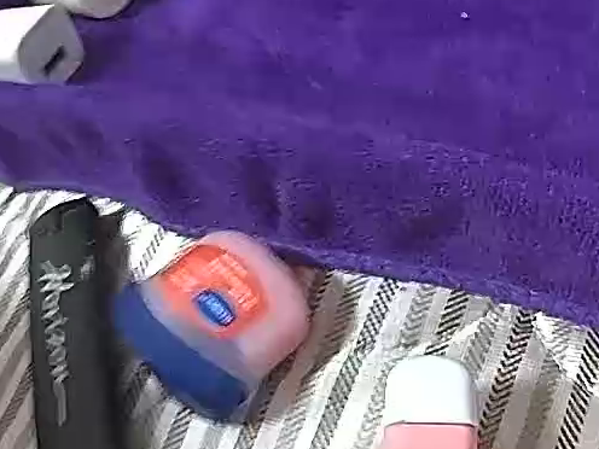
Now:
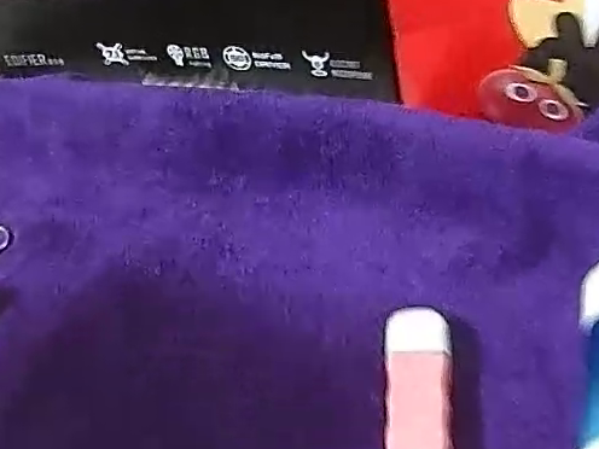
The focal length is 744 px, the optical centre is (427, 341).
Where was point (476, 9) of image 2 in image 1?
out of view
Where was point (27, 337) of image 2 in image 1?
out of view
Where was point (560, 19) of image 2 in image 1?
out of view
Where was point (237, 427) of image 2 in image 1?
out of view
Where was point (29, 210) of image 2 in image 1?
out of view
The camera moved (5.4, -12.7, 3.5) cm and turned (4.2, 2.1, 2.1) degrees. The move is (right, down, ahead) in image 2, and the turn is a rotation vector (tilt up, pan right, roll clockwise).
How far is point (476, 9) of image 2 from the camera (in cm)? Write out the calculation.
Same point in image 1: out of view, so can't triangulate
Depth ≈ 19.9 cm
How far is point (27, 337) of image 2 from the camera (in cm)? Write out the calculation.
Same point in image 1: out of view, so can't triangulate
Depth ≈ 21.6 cm
